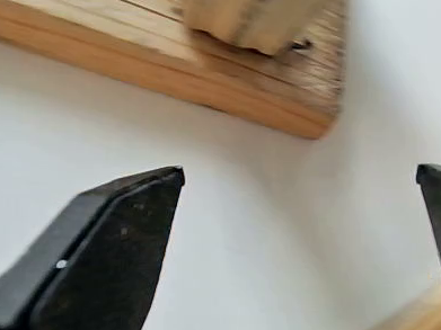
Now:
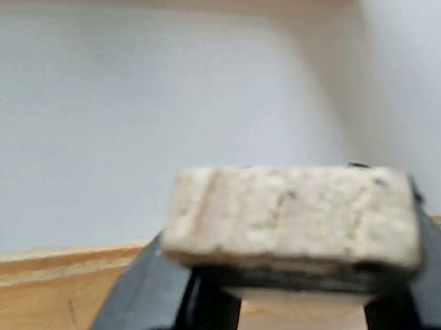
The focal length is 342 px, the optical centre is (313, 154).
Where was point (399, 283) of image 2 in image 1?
on the gripper
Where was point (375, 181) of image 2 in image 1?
moved
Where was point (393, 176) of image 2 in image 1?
moved
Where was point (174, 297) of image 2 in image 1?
on the gripper
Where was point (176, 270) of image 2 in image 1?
on the gripper
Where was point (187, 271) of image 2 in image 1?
on the gripper
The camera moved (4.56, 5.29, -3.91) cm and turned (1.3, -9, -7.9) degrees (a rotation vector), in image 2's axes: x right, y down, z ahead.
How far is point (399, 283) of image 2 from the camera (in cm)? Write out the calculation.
Same point in image 1: it moves with the camera, so can't triangulate
Depth ≈ 6.0 cm
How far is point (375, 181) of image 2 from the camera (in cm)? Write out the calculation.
Same point in image 1: it moved, so can't triangulate
Depth ≈ 6.0 cm
